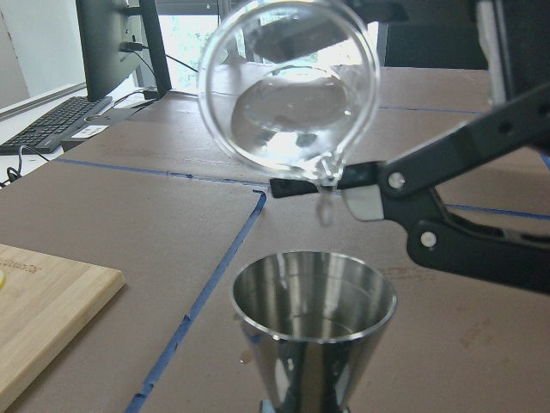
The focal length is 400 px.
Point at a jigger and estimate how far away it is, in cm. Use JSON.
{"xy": [314, 310], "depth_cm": 19.7}
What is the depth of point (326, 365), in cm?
14.8
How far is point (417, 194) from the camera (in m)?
0.120
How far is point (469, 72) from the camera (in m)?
1.115
